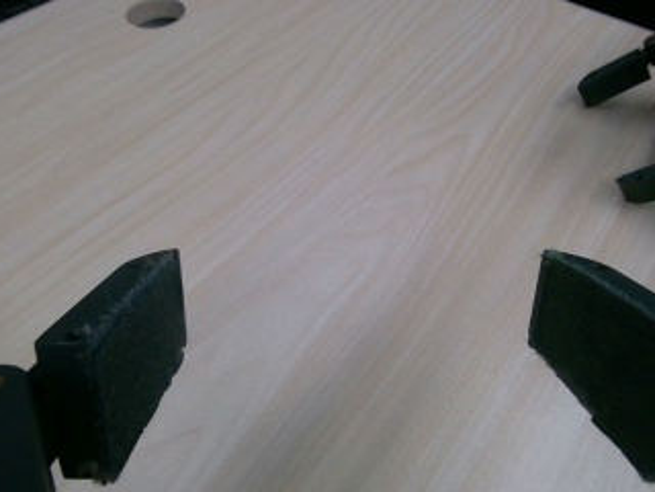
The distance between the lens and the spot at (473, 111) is 31.5 centimeters.
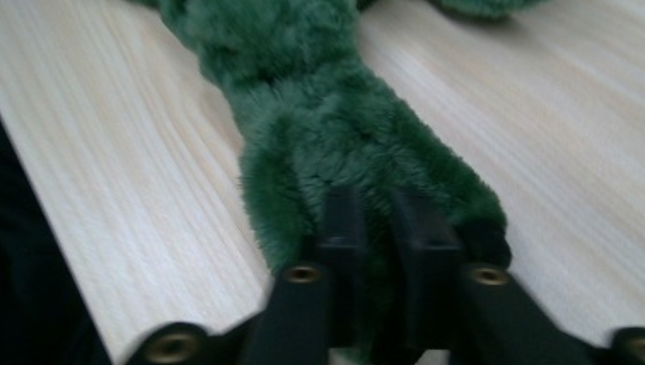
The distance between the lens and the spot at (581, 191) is 11.9 centimeters.
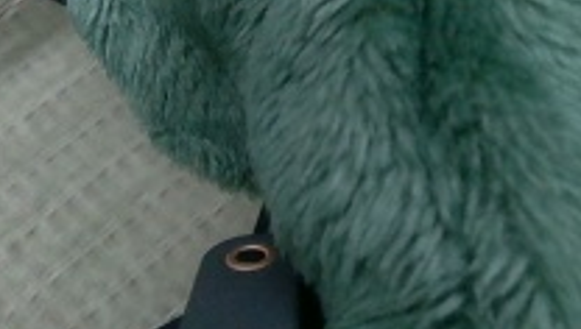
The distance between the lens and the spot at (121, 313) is 27.5 centimeters.
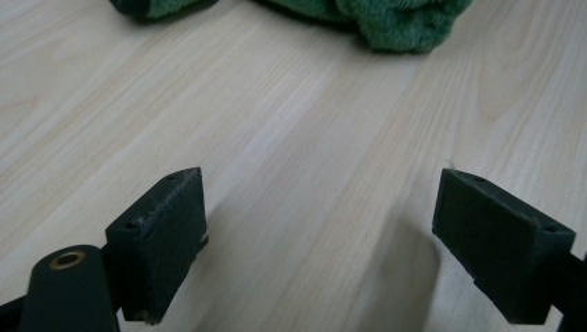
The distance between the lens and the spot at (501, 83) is 13.9 centimeters.
